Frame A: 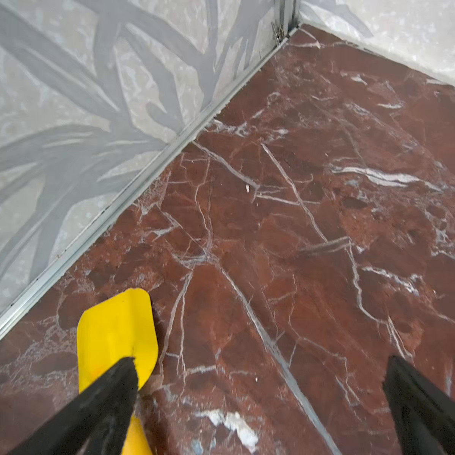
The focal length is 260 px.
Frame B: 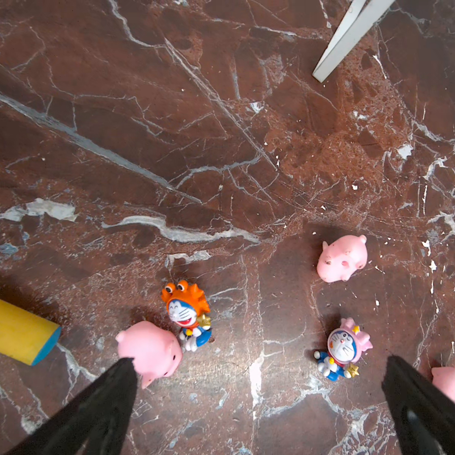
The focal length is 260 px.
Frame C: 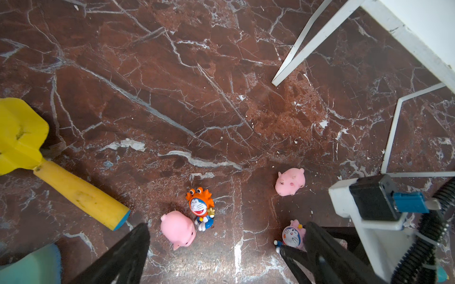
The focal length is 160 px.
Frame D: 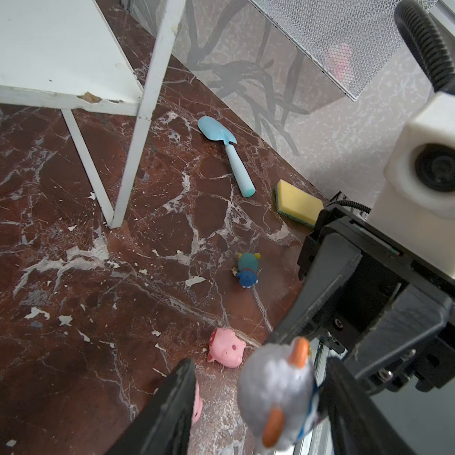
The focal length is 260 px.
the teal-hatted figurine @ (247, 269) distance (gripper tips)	26.0 centimeters
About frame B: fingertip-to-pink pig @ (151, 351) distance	11.9 centimeters
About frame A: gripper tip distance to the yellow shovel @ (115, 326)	18.5 centimeters
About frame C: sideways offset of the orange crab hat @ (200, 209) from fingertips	left by 3.1 centimeters
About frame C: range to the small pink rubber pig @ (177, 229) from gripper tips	12.4 centimeters
